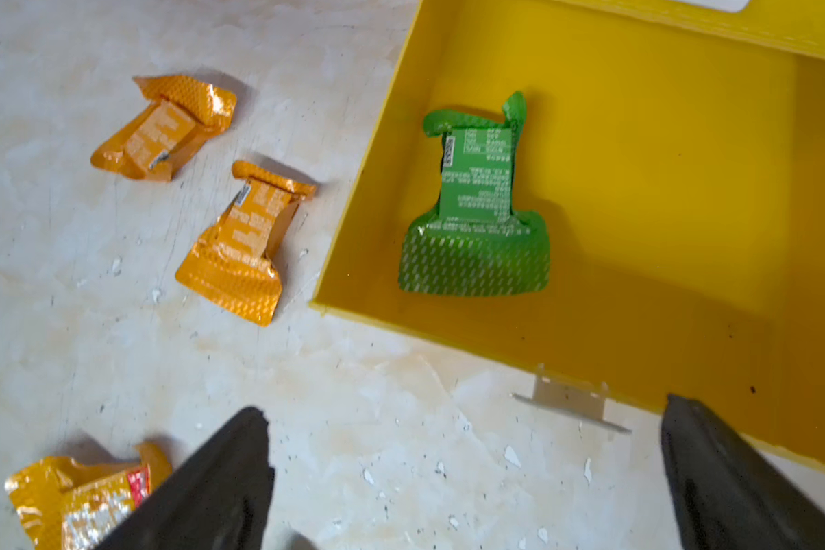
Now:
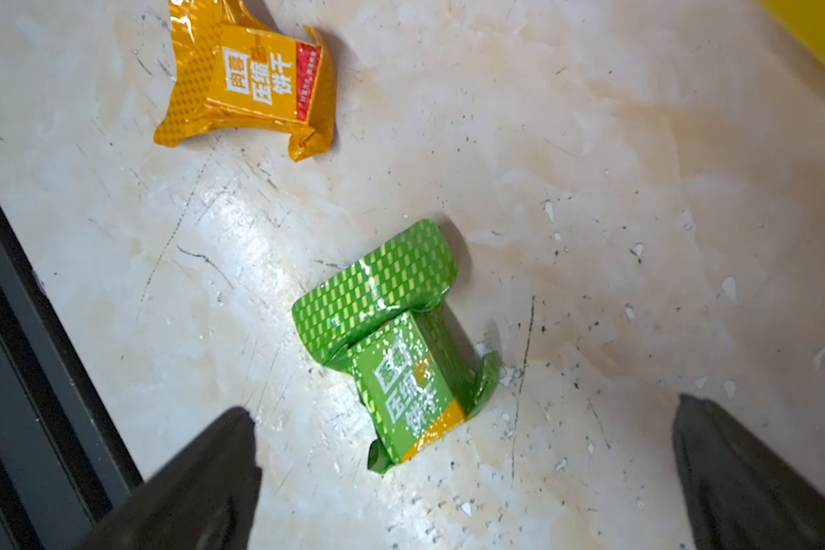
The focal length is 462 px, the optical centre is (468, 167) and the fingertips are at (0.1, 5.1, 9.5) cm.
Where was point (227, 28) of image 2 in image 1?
[64, 495]
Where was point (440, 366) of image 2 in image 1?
out of view
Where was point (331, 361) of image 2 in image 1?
out of view
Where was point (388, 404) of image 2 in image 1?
out of view
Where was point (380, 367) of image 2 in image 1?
out of view
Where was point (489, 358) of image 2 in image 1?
out of view
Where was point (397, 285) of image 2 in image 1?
out of view
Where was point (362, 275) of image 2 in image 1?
out of view
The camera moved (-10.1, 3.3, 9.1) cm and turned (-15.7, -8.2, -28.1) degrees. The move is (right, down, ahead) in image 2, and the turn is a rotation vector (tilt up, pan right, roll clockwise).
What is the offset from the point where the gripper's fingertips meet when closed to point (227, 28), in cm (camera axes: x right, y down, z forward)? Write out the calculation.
In image 1: (64, 495)
Lens distortion: small, but non-square pixels can throw off triangulation
Estimated depth: about 18.6 cm
Right of the camera: about -9.7 cm
Down from the camera: about -5.2 cm
From the fingertips = (right, down, depth) - fingertips = (-9.7, -5.2, 18.6) - (0.1, 5.1, 9.5) = (-9.8, -10.3, 9.1) cm
Would the fingertips close on that exact spot? no
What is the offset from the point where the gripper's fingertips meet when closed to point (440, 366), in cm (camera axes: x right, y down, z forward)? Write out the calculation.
In image 1: out of view, so can't triangulate
Estimated depth: about 17.0 cm
Right of the camera: about -1.0 cm
Down from the camera: about 6.8 cm
From the fingertips = (right, down, depth) - fingertips = (-1.0, 6.8, 17.0) - (0.1, 5.1, 9.5) = (-1.1, 1.7, 7.5) cm
Would the fingertips close on that exact spot? no
